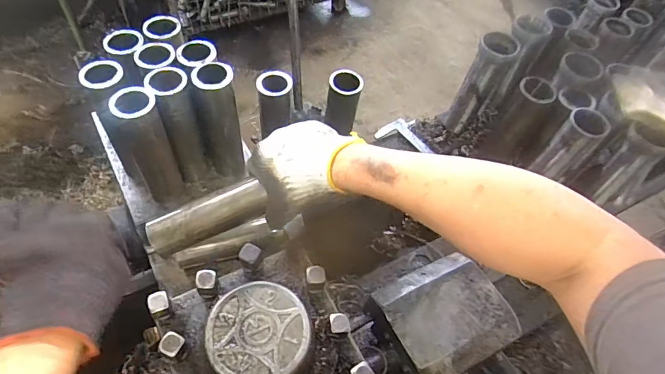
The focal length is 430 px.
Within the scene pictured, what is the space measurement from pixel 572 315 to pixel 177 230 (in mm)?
367

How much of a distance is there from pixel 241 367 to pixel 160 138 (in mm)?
291

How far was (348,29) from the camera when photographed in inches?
82.93

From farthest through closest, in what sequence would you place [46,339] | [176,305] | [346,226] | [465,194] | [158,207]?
[346,226] > [158,207] > [176,305] > [465,194] > [46,339]

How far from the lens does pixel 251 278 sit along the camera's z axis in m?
0.407

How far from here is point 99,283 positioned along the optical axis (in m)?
0.330

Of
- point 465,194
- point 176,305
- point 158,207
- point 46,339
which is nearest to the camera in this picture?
point 46,339

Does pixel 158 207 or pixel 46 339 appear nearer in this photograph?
pixel 46 339

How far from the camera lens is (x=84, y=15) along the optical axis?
1.922 m

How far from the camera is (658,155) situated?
22.45 inches

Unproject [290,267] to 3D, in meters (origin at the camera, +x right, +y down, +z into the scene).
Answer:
(-0.041, 0.079, 0.421)

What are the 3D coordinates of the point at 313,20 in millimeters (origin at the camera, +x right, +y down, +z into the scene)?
(-102, -873, 2283)

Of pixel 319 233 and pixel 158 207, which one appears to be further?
pixel 319 233

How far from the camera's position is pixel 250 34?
2.160 m

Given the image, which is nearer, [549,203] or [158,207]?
[549,203]

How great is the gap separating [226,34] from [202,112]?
1.809 metres

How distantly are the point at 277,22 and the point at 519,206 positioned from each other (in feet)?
6.619

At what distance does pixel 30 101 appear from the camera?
1.745 meters

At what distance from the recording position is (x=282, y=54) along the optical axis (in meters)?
2.207

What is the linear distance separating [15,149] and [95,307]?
1.703m

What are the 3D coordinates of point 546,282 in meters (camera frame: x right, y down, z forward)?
(0.167, 0.075, 0.343)

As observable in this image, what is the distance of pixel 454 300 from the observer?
49.2 cm

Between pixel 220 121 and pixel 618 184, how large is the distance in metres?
0.584
